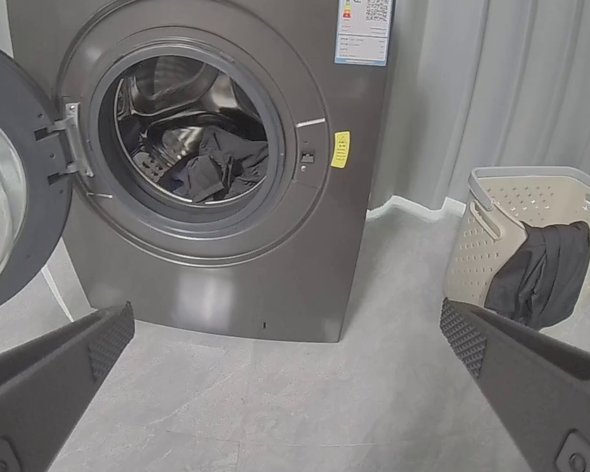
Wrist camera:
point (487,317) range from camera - 9 cm.
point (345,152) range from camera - 45 cm.
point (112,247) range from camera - 60 cm.
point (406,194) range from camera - 120 cm.
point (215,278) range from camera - 63 cm.
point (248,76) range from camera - 39 cm.
